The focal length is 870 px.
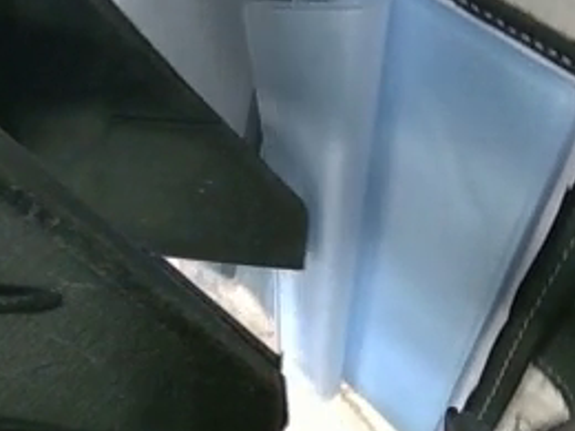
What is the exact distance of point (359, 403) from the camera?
0.743ft

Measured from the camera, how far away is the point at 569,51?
0.157 m

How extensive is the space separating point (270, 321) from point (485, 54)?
0.351 ft

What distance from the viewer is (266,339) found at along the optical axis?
248mm

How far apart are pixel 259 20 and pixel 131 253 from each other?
97 mm

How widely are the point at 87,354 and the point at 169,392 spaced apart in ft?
0.039

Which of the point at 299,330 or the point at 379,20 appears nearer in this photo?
the point at 379,20

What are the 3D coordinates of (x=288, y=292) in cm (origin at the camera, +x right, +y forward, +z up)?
(0.0, 22.0, -2.0)

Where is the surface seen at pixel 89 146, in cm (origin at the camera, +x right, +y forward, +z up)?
(-4.1, 18.8, 1.4)

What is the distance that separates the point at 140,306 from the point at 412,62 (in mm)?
87

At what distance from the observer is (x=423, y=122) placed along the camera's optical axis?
17.6 centimetres

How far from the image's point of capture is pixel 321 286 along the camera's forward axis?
0.206 meters

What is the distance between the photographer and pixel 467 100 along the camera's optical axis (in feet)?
0.549

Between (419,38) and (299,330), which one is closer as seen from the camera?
(419,38)

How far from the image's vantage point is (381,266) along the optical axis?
19.5 centimetres

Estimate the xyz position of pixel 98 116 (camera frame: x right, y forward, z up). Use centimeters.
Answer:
(-3.9, 18.6, 2.0)

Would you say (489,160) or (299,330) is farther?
(299,330)

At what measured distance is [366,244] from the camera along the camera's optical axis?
0.196 m

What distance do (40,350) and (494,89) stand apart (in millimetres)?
95

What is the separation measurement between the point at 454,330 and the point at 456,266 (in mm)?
15

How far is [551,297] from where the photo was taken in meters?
0.166
